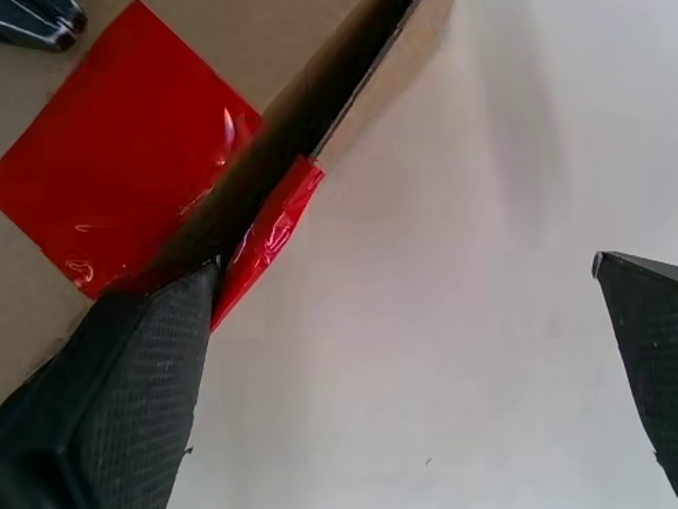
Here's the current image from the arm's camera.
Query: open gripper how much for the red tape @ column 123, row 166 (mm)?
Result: Maybe 43 millimetres.
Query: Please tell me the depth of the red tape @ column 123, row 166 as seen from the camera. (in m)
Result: Its depth is about 0.094 metres.
